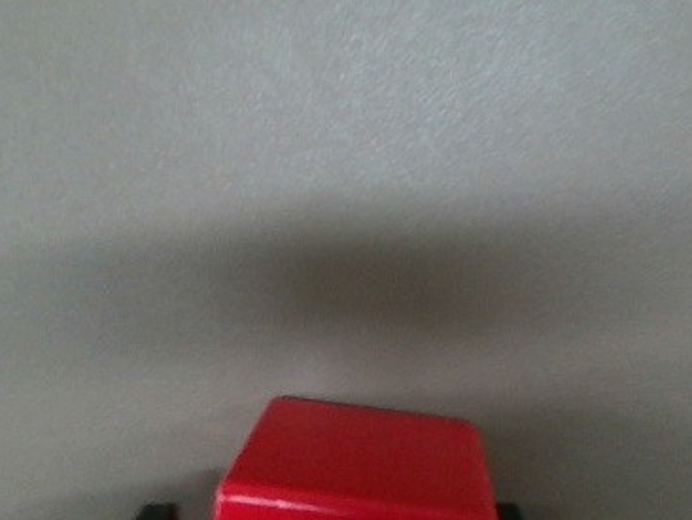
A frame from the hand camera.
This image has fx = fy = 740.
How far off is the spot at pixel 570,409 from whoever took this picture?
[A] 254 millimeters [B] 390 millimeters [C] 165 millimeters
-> C
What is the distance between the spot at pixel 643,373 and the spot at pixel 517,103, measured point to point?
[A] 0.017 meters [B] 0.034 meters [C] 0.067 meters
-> C
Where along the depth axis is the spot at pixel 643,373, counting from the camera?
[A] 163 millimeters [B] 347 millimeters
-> A
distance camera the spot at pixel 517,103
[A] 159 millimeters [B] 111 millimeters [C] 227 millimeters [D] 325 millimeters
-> A
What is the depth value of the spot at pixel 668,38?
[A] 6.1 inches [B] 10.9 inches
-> A
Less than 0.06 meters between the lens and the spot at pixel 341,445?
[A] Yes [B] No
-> B
